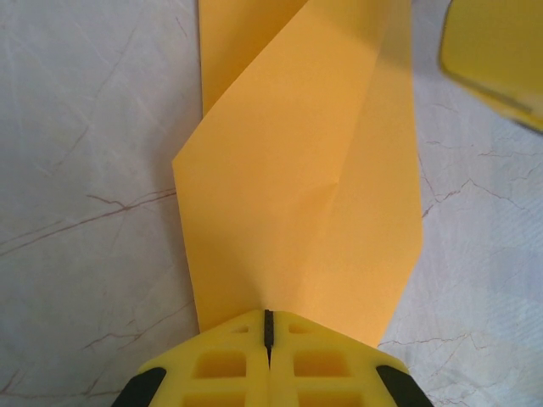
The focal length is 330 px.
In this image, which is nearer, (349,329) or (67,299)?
(67,299)

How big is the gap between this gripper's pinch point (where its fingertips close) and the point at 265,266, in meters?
0.018

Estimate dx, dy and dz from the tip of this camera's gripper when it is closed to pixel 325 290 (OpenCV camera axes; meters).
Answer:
(0.018, -0.007, 0.016)

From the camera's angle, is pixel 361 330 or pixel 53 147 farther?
pixel 361 330

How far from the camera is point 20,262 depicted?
0.201 ft

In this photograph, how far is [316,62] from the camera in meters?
0.099

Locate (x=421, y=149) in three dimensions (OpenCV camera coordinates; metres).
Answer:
(0.066, -0.023, 0.141)

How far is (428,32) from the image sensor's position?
0.140 meters

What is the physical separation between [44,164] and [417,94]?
0.134m

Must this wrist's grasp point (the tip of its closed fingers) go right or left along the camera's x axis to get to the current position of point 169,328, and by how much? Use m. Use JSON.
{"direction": "left", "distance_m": 0.024}

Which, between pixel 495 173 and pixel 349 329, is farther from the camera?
pixel 495 173

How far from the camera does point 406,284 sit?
142mm

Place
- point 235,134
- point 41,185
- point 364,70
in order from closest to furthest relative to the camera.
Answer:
point 41,185, point 235,134, point 364,70

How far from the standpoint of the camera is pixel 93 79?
0.218 feet

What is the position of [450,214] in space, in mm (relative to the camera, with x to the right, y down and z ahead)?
(90, 5, 162)

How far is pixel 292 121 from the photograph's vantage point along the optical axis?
95mm

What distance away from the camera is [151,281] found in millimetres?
76

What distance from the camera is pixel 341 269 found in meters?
0.114

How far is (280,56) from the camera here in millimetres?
91

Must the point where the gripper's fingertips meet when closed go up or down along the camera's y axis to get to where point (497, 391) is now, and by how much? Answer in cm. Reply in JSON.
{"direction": "down", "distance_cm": 8.7}

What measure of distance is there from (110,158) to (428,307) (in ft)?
0.489

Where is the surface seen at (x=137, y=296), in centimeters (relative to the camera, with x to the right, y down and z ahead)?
(-2.9, 2.1, 7.4)

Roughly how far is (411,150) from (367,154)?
0.098ft

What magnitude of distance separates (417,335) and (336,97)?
0.113 meters

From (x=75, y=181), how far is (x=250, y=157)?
0.134 ft

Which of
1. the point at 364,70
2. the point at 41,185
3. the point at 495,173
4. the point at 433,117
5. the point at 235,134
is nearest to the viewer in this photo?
the point at 41,185
